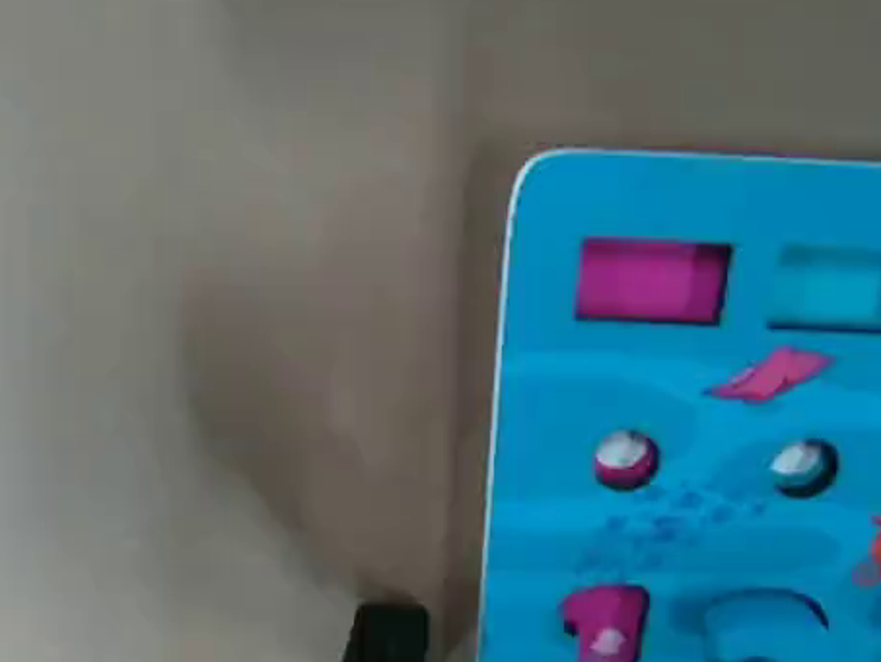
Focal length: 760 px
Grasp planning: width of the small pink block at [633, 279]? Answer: About 13 mm.
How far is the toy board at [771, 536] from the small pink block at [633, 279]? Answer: About 57 mm.
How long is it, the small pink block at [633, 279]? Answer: About 25 mm.
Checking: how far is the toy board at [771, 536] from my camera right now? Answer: About 143 mm.
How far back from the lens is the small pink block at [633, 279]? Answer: About 128 mm.
